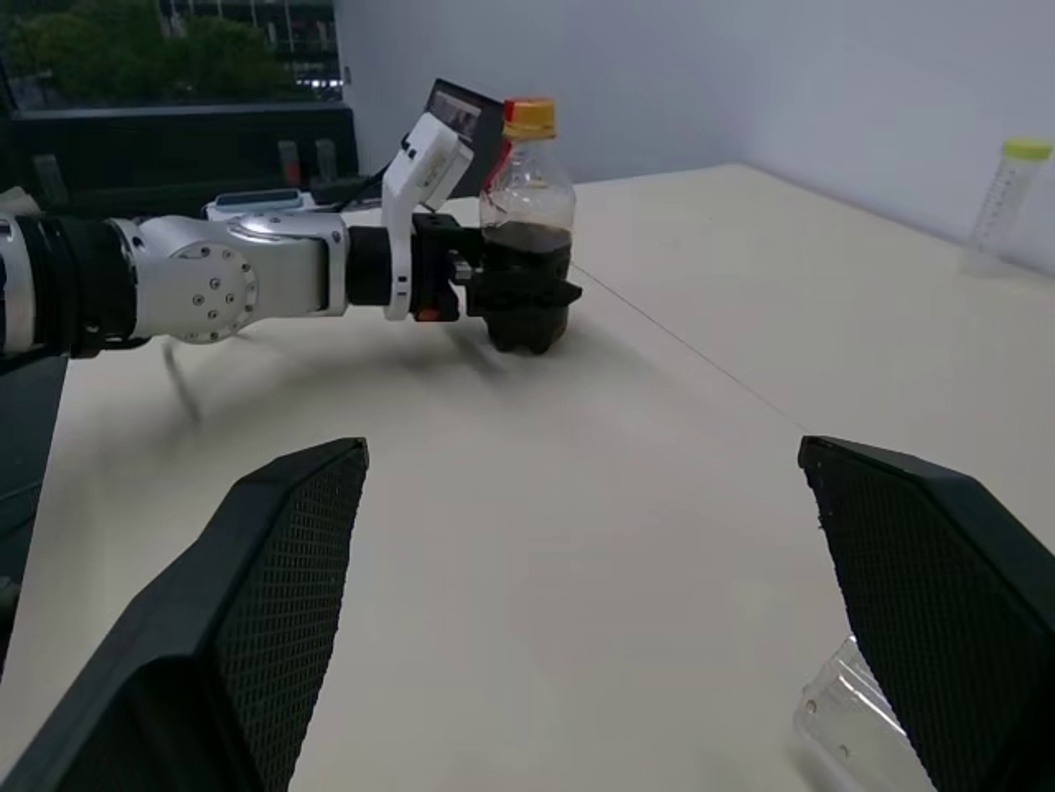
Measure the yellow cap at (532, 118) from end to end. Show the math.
Actual size: about 2.9 cm
Endpoints: (505, 118), (554, 118)
Apparent size = 554 - 505 = 49 px
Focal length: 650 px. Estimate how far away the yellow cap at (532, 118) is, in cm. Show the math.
Distance = focal length * actual size / apparent size = 650 * 2.9 / 49 = 38.5 cm
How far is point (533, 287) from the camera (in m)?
0.401
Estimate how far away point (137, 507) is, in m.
0.305
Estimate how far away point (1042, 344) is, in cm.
46.2
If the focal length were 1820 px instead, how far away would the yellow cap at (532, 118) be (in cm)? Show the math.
Distance = focal length * actual size / apparent size = 1820 * 2.9 / 49 = 107.7 cm
